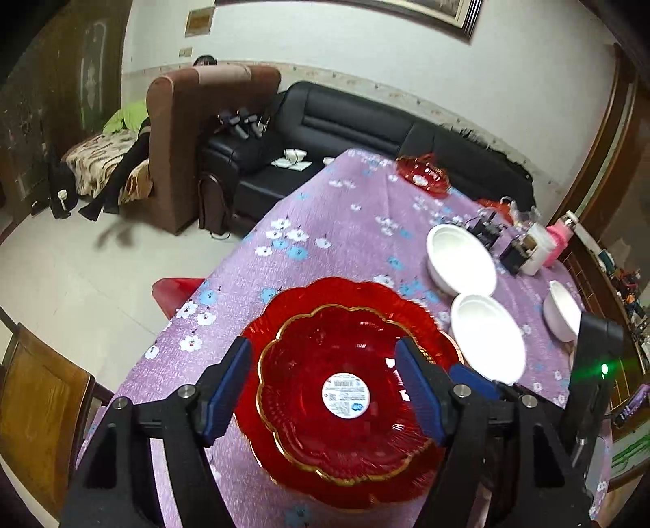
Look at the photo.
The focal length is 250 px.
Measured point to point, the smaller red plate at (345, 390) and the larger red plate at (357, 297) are 8.9 cm apart.
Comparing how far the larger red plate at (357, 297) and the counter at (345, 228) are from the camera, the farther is the counter.
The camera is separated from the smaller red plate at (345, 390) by 20.5 cm.
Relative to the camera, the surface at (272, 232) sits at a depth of 32.1 cm.
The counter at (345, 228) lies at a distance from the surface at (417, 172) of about 41.7 cm.
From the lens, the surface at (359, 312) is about 23.8 cm away.
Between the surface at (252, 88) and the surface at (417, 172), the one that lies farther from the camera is the surface at (252, 88).
